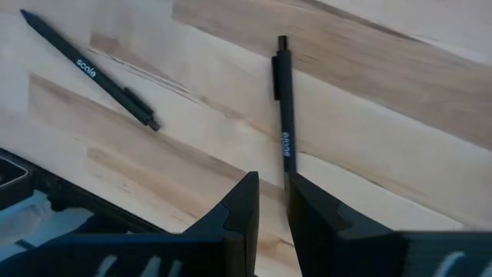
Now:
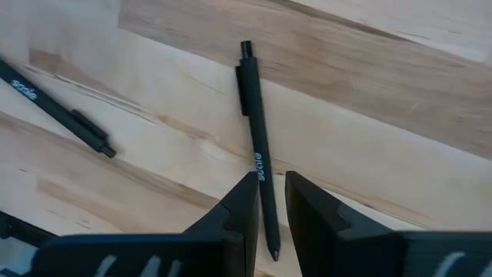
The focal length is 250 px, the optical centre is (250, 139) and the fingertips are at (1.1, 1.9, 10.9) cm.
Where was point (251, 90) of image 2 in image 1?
[284, 78]
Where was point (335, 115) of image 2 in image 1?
[353, 103]
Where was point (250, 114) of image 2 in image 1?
[281, 99]
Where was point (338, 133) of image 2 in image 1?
[354, 119]
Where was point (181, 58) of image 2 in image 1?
[225, 48]
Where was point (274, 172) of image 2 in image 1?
[297, 150]
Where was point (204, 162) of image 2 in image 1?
[236, 139]
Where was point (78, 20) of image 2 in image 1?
[136, 10]
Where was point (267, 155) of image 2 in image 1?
[293, 134]
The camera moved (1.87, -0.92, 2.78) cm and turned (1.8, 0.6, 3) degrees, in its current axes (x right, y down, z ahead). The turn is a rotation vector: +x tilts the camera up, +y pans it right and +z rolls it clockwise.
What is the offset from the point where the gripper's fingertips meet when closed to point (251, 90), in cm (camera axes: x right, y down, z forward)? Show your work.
In image 1: (284, 78)
Lens distortion: small
With the camera's turn undone = (284, 78) rotated by (-1.8, -0.6, -3) degrees = (278, 85)
Shift in x = 278 - 251 = 27 px
Pixels from centre = 278 - 250 = 28 px
Depth = (focal length * move right - pixels from centre * move ahead) / shift = (250 * 1.87 - 28 * 2.78) / 27 = (467.5 - 77.84) / 27 = 389.66 / 27 = 14.4 cm
Right of the camera = (x - centre x) * depth / focal length = (251 - 250) * 14.4 / 250 = 0.1 cm
Down from the camera = (y - centre y) * depth / focal length = (90 - 139) * 14.4 / 250 = -2.8 cm
From the fingertips = (right, down, depth) - fingertips = (0.1, -2.8, 14.4) - (1.1, 1.9, 10.9) = (-1.0, -4.7, 3.5) cm
If I closed now, would that point be between the fingertips? no
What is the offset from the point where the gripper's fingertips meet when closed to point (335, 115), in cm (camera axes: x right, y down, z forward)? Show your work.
In image 1: (353, 103)
Lens distortion: small
With the camera's turn undone = (353, 103) rotated by (-1.8, -0.6, -3) degrees = (348, 106)
Shift in x = 348 - 335 = 13 px
Pixels from centre = 348 - 250 = 98 px
Depth = (focal length * move right - pixels from centre * move ahead) / shift = (250 * 1.87 - 98 * 2.78) / 13 = (467.5 - 272.44) / 13 = 195.06 / 13 = 15.0 cm
Right of the camera = (x - centre x) * depth / focal length = (335 - 250) * 15.0 / 250 = 5.1 cm
Down from the camera = (y - centre y) * depth / focal length = (115 - 139) * 15.0 / 250 = -1.4 cm
From the fingertips = (right, down, depth) - fingertips = (5.1, -1.4, 15.0) - (1.1, 1.9, 10.9) = (4.0, -3.3, 4.1) cm
If I closed now, would that point be between the fingertips? no
